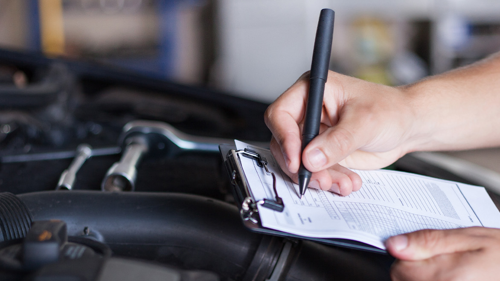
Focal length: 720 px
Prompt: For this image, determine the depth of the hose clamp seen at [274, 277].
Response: 60.3 centimetres.

